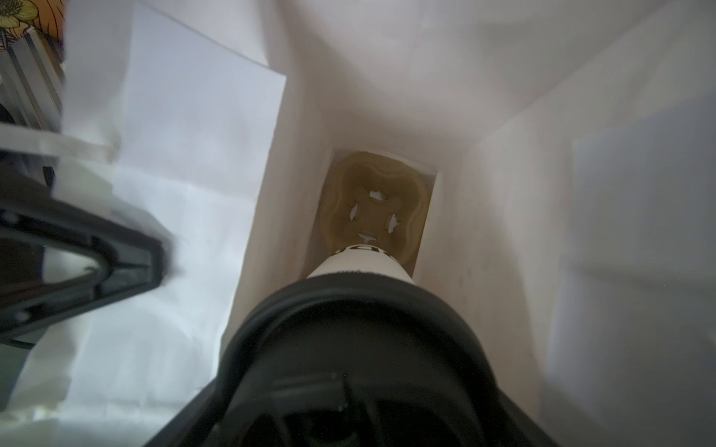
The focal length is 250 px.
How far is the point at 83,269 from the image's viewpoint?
0.265ft

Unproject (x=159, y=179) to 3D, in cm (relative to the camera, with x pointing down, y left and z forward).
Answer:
(-1.8, 6.6, 8.6)

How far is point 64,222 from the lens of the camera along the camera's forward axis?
0.243 ft

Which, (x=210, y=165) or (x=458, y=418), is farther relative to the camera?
(x=210, y=165)

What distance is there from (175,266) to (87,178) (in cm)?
4.4

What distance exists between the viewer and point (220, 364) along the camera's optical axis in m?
0.076

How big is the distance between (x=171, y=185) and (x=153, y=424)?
8.0 cm

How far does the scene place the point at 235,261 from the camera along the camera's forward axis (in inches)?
3.84

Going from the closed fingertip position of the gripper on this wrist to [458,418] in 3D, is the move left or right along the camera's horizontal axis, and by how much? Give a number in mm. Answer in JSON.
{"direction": "right", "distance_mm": 24}

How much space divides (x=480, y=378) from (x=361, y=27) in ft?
0.376

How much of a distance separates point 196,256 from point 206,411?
0.160 feet

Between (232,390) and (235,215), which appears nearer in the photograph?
(232,390)

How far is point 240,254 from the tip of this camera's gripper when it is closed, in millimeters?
61

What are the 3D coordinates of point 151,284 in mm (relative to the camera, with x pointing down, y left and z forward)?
(17, 72, 90)

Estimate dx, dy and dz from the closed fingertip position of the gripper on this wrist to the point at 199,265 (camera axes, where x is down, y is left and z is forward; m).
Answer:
(-0.039, 0.059, 0.000)

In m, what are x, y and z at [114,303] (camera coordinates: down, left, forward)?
(0.023, 0.083, 0.087)

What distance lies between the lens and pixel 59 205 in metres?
0.075

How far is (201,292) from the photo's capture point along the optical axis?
0.097 meters

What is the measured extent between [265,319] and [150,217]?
0.185 feet

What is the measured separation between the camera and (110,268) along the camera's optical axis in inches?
3.30

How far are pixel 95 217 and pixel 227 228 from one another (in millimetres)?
38

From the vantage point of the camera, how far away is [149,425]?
0.089 m

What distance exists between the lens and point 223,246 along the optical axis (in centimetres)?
9.6

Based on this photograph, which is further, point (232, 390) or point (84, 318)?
point (84, 318)
